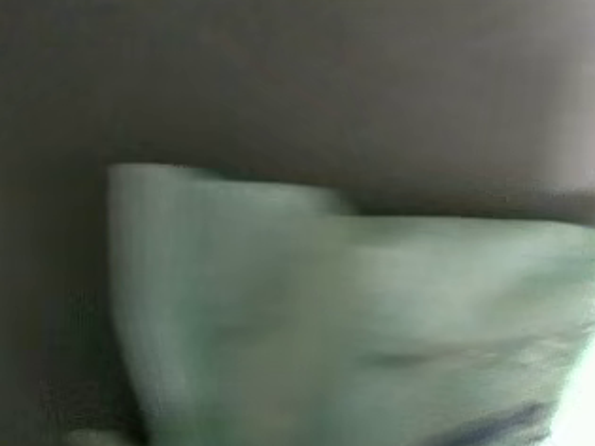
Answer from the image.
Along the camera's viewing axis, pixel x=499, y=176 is 4.0in out.
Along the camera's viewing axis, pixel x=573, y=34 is 3.7in out.
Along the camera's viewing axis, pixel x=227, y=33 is 2.6in out.
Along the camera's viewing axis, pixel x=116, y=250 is 2.7in out.
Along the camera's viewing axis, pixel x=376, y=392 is 3.5in out.
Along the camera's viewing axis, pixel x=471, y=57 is 3.4in out.
